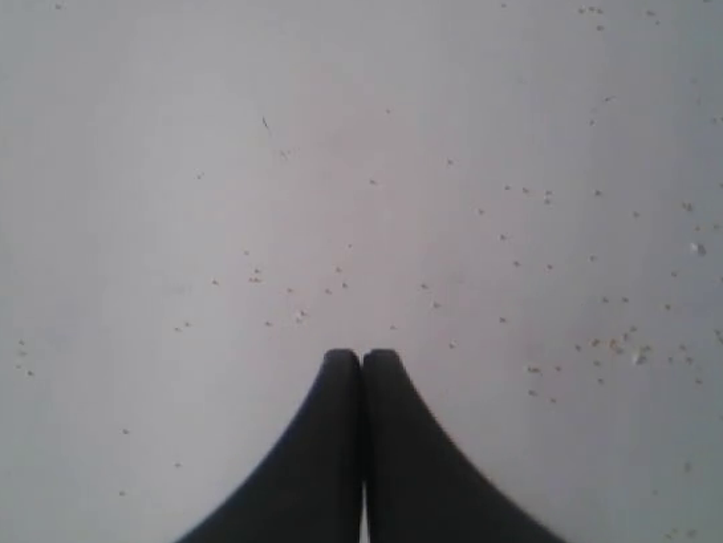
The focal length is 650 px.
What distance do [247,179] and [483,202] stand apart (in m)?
0.10

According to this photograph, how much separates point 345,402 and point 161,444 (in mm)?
214

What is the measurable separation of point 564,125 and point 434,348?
0.10m

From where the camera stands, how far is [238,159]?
272 mm

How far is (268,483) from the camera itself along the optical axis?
0.252ft

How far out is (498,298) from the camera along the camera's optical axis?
0.881 feet

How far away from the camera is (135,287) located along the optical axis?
0.28 metres

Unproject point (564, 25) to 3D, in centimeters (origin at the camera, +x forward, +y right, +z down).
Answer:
(25.7, 8.1, -9.8)

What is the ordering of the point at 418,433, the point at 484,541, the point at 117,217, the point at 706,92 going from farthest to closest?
the point at 117,217 > the point at 706,92 > the point at 418,433 > the point at 484,541

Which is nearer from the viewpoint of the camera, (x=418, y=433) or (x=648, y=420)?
(x=418, y=433)

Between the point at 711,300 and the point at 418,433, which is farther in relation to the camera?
the point at 711,300

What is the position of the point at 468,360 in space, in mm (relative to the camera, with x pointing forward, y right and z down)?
(272, 44, 36)

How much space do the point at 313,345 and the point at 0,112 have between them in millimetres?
168

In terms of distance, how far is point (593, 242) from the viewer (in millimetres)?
264

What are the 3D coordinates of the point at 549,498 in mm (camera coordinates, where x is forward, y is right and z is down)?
(274, 76, 91)

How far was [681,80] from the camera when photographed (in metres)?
0.26

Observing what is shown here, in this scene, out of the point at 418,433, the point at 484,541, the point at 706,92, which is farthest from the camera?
the point at 706,92

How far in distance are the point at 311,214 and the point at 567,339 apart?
115 millimetres

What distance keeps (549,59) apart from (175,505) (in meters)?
0.24

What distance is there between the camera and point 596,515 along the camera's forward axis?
273 millimetres

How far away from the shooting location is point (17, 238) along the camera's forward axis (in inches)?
11.09

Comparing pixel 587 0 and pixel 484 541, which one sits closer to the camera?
pixel 484 541

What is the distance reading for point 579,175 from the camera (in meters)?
0.26
